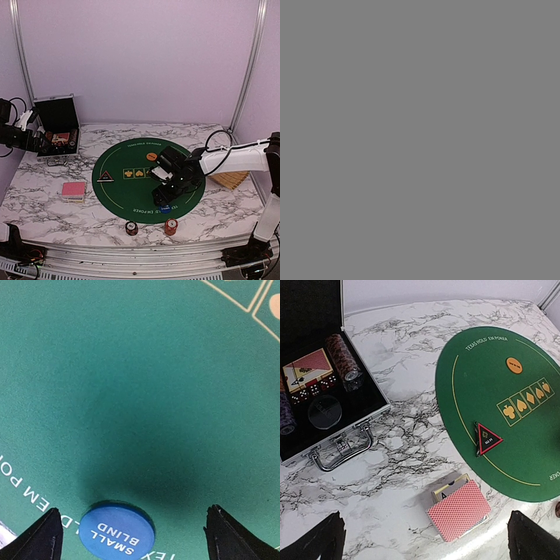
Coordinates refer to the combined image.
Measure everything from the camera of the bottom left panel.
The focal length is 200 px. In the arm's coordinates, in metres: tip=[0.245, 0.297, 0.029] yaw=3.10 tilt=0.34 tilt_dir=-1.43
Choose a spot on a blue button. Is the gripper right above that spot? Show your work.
Blue button: pixel (116, 532)
Going straight down, the gripper lands at: (136, 504)
Offset right in the picture ≈ -0.012 m
Offset up in the picture ≈ -0.021 m
Picture right, in the arm's axes = (cos(yaw), sin(yaw)) = (cos(3.10), sin(3.10)) = (-0.999, 0.042)
Picture up, in the arm's axes = (-sin(yaw), cos(yaw)) = (-0.042, -0.999)
Move = offset right × picture right + offset up × picture up = -0.012 × (-0.999, 0.042) + (-0.021) × (-0.042, -0.999) = (0.013, 0.020) m
Goal = tip + move = (0.245, 0.297) + (0.013, 0.020) = (0.258, 0.317) m
Length of the move = √(0.013² + 0.020²) = 0.024 m
Lined up (within 0.02 m)? 0.024 ≥ 0.02, so no
